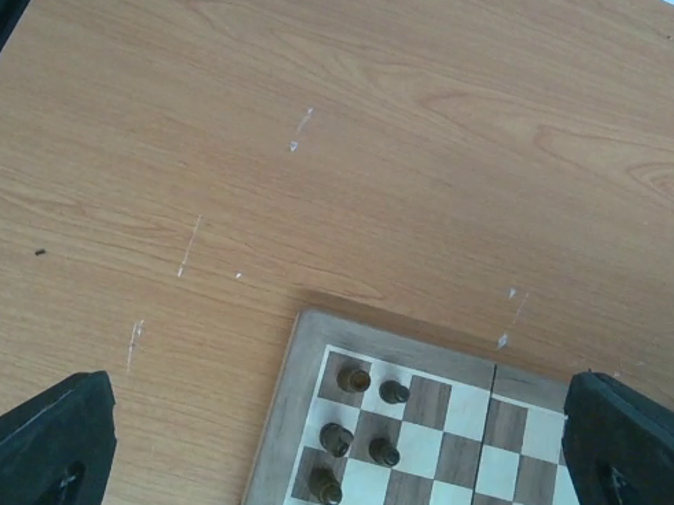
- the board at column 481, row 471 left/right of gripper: right
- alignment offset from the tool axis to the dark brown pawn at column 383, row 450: right: 27 millimetres; down: 197 millimetres
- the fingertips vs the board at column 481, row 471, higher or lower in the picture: higher
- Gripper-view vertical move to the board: down
